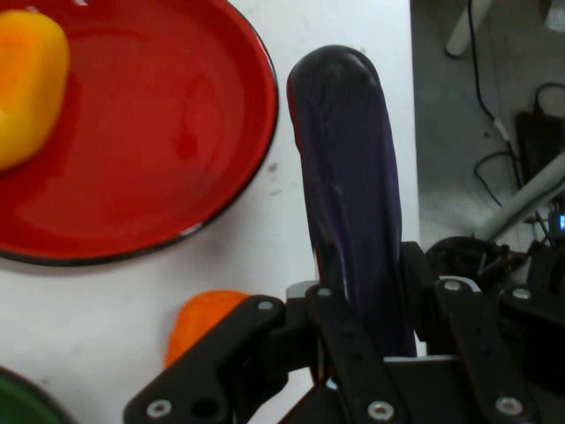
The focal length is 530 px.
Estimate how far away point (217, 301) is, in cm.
27.4
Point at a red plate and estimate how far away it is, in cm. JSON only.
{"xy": [142, 132], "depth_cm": 36.0}
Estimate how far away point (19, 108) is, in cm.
30.8
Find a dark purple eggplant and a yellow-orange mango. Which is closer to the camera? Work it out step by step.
Dark purple eggplant: at (352, 185), depth ~ 18.2 cm
Yellow-orange mango: at (26, 79), depth ~ 31.3 cm
Depths: 18.2 < 31.3
Answer: dark purple eggplant
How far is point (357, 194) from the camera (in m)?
0.182
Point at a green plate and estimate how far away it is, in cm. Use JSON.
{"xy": [22, 400], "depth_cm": 24.9}
